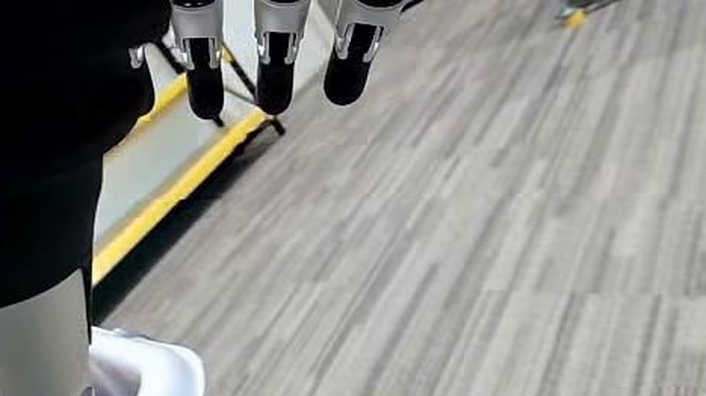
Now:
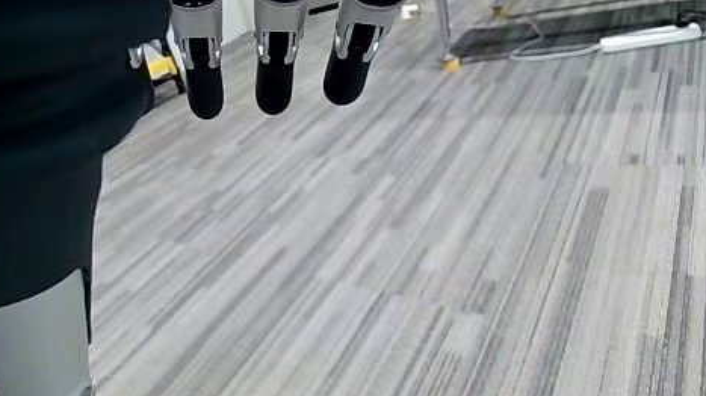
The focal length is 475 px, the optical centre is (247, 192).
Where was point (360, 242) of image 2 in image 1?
[526, 240]
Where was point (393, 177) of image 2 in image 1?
[546, 159]
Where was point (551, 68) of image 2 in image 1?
out of view
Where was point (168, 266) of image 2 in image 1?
[316, 307]
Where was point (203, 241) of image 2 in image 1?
[345, 274]
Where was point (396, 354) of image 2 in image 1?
[616, 364]
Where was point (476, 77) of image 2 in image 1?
[611, 23]
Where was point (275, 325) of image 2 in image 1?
[452, 353]
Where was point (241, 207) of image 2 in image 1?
[375, 231]
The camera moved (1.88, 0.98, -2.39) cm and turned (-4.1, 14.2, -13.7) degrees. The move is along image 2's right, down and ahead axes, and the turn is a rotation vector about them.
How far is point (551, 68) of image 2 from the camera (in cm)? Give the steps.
In image 1: out of view, so can't triangulate
Depth by eye ≈ 155.8 cm
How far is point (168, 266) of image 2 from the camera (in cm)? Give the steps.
In image 1: (316, 307)
Lens distortion: small
With the camera's turn undone = (316, 307) rotated by (4.1, -14.2, 13.7) degrees = (174, 271)
Parallax in x = 174 − 168 = 6 px, too small to triangulate
Depth by eye ≈ 132.3 cm
